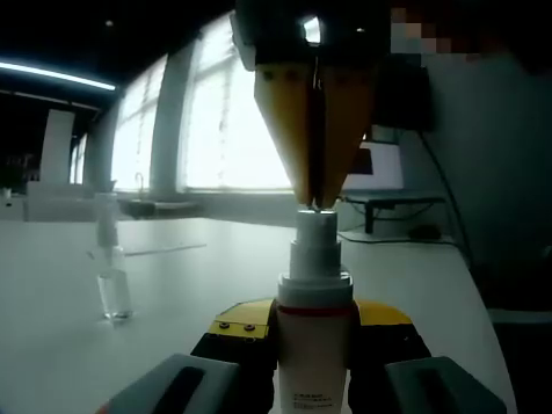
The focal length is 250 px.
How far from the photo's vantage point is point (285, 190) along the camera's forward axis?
149.2cm

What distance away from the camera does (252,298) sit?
0.923 feet

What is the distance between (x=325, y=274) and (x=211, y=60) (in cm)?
251.1

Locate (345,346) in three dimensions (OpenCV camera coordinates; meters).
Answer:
(0.026, 0.056, 0.084)

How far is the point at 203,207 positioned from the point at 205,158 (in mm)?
412

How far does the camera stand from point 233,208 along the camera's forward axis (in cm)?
173.6

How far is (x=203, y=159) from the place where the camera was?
200.7cm

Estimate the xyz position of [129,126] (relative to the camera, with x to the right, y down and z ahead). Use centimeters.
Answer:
(-226.5, -115.6, 309.7)

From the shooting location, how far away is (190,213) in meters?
1.836

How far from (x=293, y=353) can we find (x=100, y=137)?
17.848ft

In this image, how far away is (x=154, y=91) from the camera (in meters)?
2.696

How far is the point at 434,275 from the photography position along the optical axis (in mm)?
293

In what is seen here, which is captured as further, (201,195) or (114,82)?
(114,82)

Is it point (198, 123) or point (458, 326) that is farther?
point (198, 123)

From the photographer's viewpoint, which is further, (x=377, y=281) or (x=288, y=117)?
(x=377, y=281)

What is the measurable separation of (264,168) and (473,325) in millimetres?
1564

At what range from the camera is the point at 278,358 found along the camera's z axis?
8.9cm
